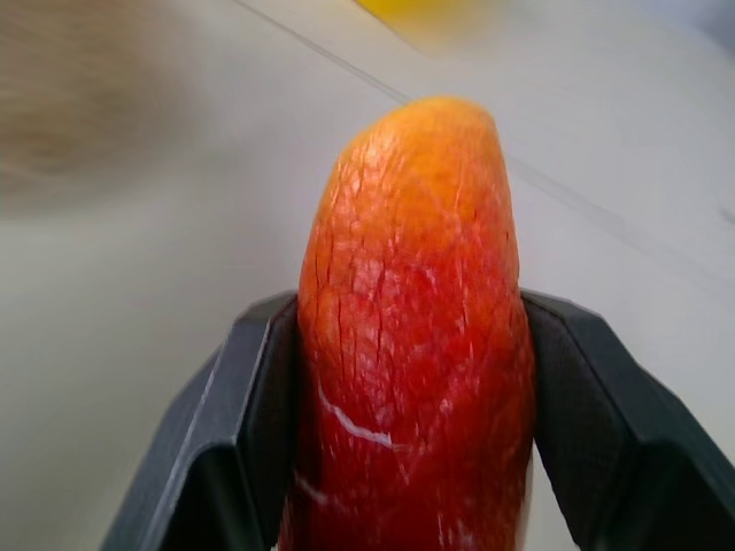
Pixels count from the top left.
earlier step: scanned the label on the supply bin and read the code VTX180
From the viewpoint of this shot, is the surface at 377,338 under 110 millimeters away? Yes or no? Yes
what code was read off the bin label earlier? it was VTX180
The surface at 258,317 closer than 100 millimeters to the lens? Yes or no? Yes
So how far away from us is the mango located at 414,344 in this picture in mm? The image puts the mango located at 414,344 at a depth of 69 millimeters.
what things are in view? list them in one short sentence a red-orange mango-like item, two dark gripper fingers, a pale surface, a blurry brown shape and a bit of something yellow.
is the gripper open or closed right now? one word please closed
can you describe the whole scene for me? a dark gripper is holding a red and orange mango-like item with a wrinkled, cracked-looking skin. behind it is a pale surface with a thin line running across it. there's a blurry brown shape at the upper left and a bit of something yellow at the top edge.
